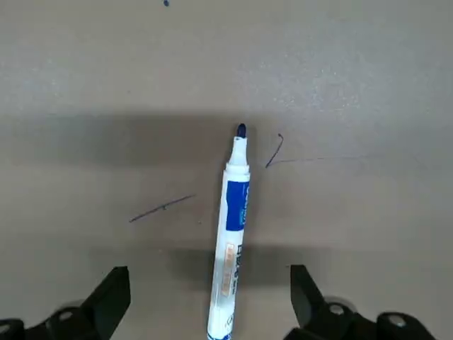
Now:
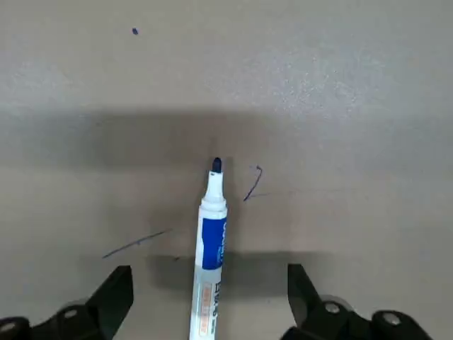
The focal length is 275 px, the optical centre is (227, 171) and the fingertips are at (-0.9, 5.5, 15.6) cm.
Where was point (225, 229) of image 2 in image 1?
[248, 192]
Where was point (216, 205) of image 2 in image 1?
[241, 169]
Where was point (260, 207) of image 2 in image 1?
[281, 174]
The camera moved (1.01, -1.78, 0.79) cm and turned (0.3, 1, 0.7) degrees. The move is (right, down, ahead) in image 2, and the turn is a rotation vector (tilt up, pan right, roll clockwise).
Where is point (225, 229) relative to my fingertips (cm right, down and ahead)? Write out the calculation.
Same point in image 1: (248, 192)
Lens distortion: small
Corrected for the turn = (248, 192) rotated by (-0.3, -1, -0.7) degrees = (243, 193)
Shift in y = 193 - 229 = -36 px
Pixels from centre = 193 - 171 = 22 px
Depth = (focal length × move down - pixels from centre × move ahead) / shift = (275 × (-1.78) - 22 × 0.79) / (-36) = (-489.5 - 17.38) / (-36) = -506.88 / (-36) = 14.1 cm
Right of the camera = (x - centre x) × depth / focal length = (225 - 227) × 14.1 / 275 = -0.1 cm
Down from the camera = (y - centre y) × depth / focal length = (229 - 171) × 14.1 / 275 = 3.0 cm
From the fingertips = (right, down, depth) - fingertips = (-0.1, 3.0, 14.1) - (-0.9, 5.5, 15.6) = (0.8, -2.5, -1.5) cm
Would closing now pinch that exact spot? no
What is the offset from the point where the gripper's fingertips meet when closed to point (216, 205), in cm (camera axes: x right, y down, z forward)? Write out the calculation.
Same point in image 1: (241, 169)
Lens distortion: small
Corrected for the turn = (241, 169) rotated by (-0.3, -1, -0.7) degrees = (236, 170)
Shift in y = 170 - 205 = -35 px
Pixels from centre = 170 - 171 = -1 px
Depth = (focal length × move down - pixels from centre × move ahead) / shift = (275 × (-1.78) - (-1) × 0.79) / (-35) = (-489.5 - (-0.79)) / (-35) = -488.71 / (-35) = 14.0 cm
Right of the camera = (x - centre x) × depth / focal length = (216 - 227) × 14.0 / 275 = -0.6 cm
Down from the camera = (y - centre y) × depth / focal length = (205 - 171) × 14.0 / 275 = 1.7 cm
From the fingertips = (right, down, depth) - fingertips = (-0.6, 1.7, 14.0) - (-0.9, 5.5, 15.6) = (0.3, -3.8, -1.6) cm
Would closing now pinch that exact spot? no
